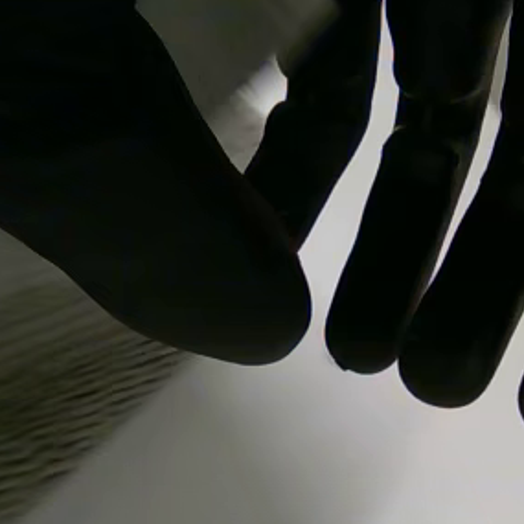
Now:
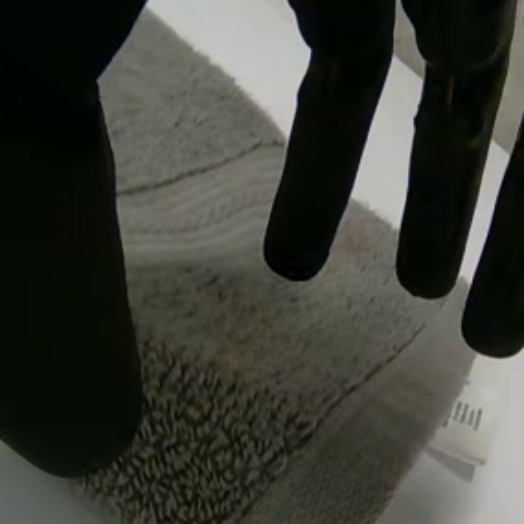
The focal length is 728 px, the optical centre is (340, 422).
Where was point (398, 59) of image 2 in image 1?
hidden
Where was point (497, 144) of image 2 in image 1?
out of view
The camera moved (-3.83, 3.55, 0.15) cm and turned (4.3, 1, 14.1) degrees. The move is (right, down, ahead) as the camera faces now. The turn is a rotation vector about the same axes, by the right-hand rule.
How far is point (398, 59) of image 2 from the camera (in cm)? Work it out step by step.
In image 1: hidden, so can't triangulate
Depth by eye ≈ 61.7 cm
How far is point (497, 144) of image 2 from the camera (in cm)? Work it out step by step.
In image 1: out of view, so can't triangulate
Depth by eye ≈ 61.4 cm
